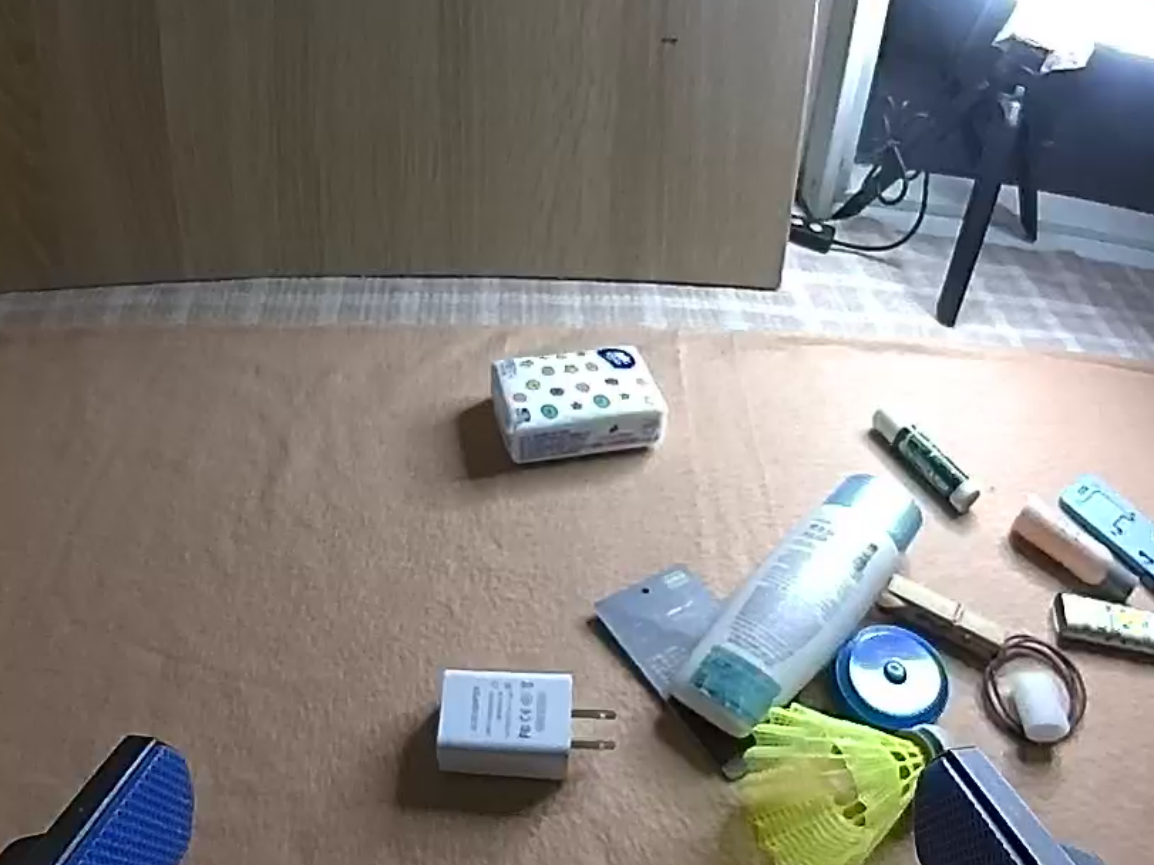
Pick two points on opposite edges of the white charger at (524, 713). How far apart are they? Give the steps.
Real span ≈ 3.7 cm
Endpoints: (522, 776), (526, 672)
Span in the image = sqrt((526 - 522)^2 + (776 - 672)^2) = 104 px
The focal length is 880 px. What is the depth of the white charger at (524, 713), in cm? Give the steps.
Depth = focal length * real span / span in the image = 880 * 3.7 / 104 = 31.3 cm
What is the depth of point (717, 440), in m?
0.43
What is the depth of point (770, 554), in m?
0.38
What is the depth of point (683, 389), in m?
0.45
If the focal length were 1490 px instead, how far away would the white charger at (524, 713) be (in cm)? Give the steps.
Depth = focal length * real span / span in the image = 1490 * 3.7 / 104 = 53.0 cm
